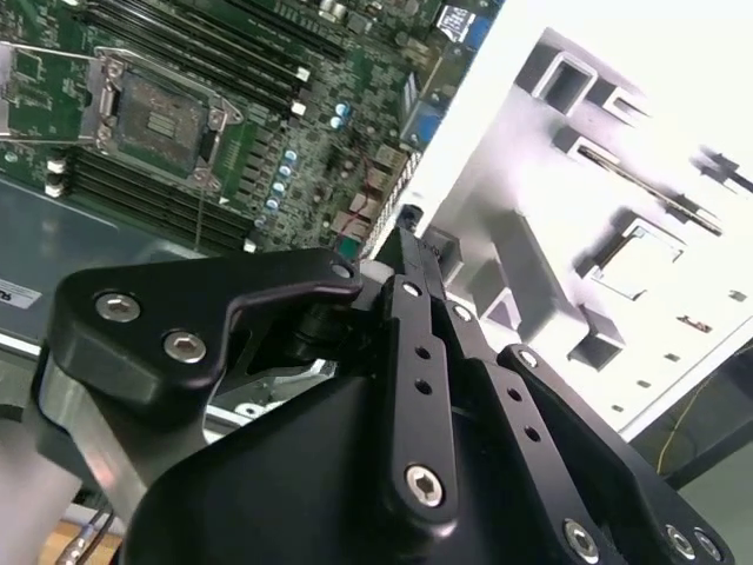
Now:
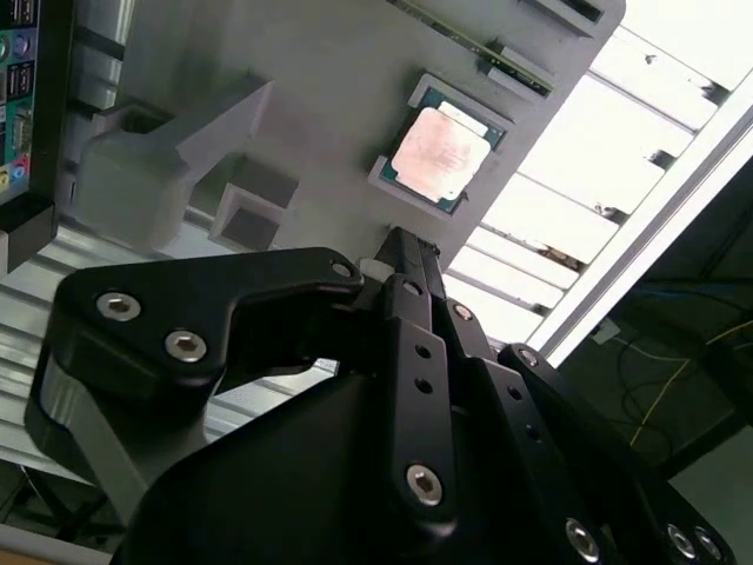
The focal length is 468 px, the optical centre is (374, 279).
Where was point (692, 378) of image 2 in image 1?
[718, 386]
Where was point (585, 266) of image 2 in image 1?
[711, 329]
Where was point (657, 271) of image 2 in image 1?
hidden
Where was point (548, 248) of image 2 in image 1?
[687, 317]
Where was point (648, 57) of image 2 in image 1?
out of view
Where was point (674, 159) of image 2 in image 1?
out of view
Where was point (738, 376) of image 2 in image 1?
out of view
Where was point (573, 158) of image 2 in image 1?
[716, 261]
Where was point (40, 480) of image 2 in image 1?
hidden
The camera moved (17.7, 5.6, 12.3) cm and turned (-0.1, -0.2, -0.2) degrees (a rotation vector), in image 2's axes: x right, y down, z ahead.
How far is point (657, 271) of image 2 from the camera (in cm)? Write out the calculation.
In image 1: hidden, so can't triangulate
Depth: about 117.9 cm
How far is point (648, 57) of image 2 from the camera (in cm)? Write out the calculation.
In image 1: out of view, so can't triangulate
Depth: about 24.0 cm
